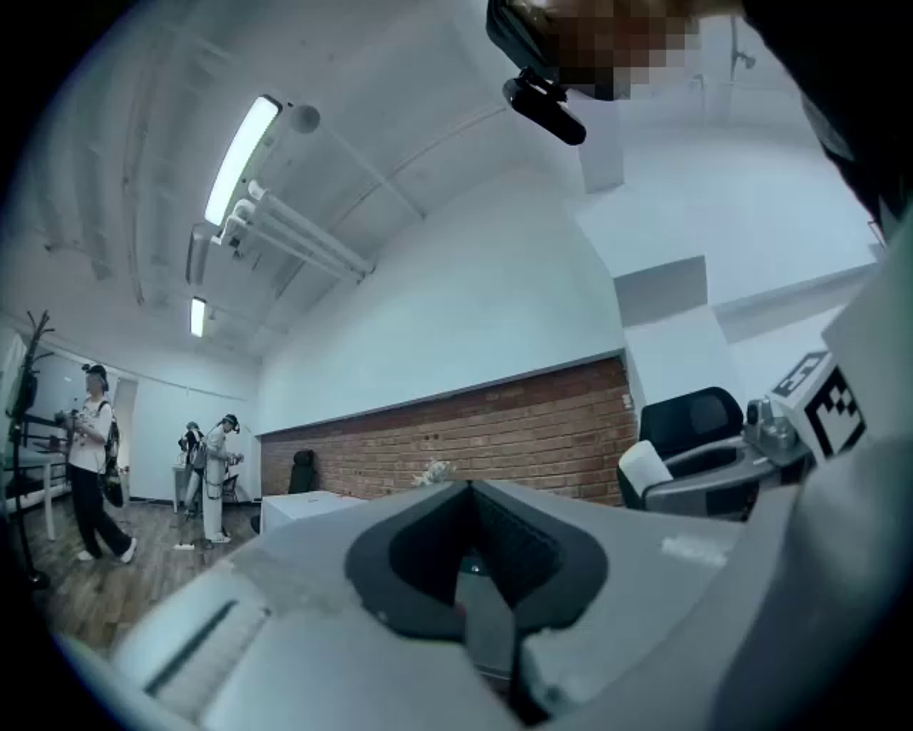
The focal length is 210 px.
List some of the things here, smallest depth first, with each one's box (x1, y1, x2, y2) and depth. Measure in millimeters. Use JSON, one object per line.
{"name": "white flower", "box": [412, 460, 452, 487], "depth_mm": 974}
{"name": "white table", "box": [261, 491, 361, 534], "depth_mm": 1033}
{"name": "black chair", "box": [250, 450, 318, 534], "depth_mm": 1779}

